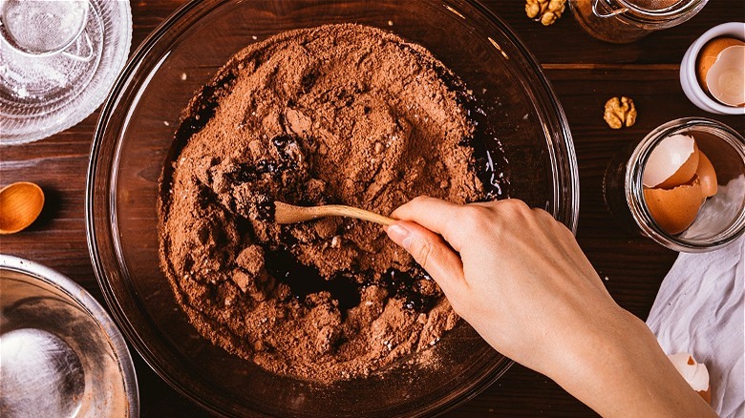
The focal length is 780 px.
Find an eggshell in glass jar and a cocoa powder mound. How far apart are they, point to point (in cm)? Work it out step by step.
Eggshell in glass jar: pixel (671, 162), depth ≈ 53.7 cm
Cocoa powder mound: pixel (310, 159), depth ≈ 51.2 cm
Difference in the image plane ≈ 24.5 cm
Depth difference = 53.7 - 51.2 = 2.5 cm
Distance = √(difference in the image plane² + depth difference²) = √(24.5² + 2.5²) = 24.6 cm
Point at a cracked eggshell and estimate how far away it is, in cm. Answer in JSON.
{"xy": [674, 205], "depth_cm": 53.6}
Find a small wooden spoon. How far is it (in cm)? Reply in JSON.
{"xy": [324, 212], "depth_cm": 50.1}
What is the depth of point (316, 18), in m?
0.548
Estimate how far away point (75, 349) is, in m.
0.547
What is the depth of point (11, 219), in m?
0.546
